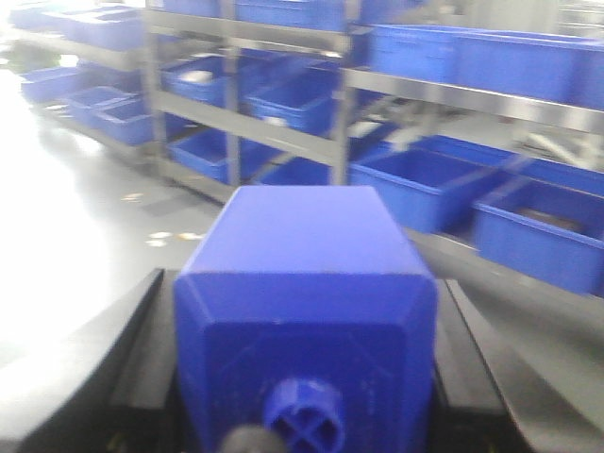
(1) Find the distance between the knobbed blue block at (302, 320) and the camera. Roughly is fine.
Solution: 3 in, roughly.
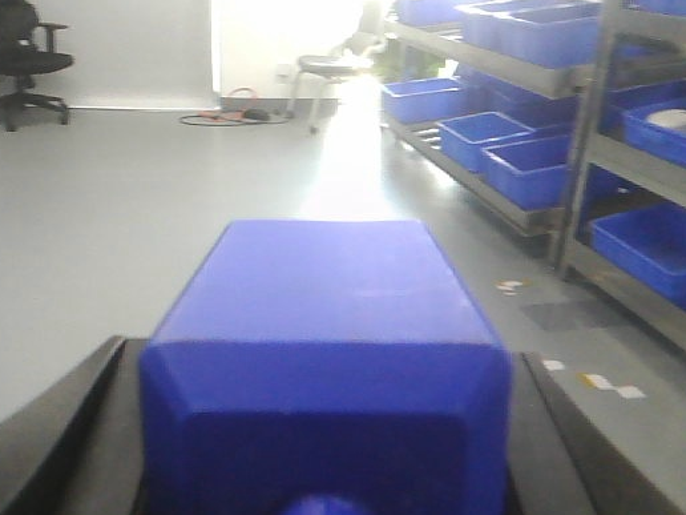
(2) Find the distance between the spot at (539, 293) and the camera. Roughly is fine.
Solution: 93 in, roughly.
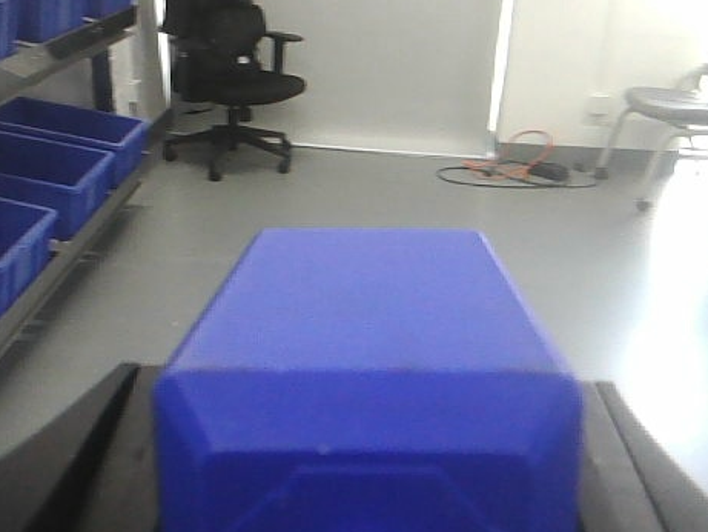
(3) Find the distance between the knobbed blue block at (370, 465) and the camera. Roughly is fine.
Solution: 3 in, roughly.
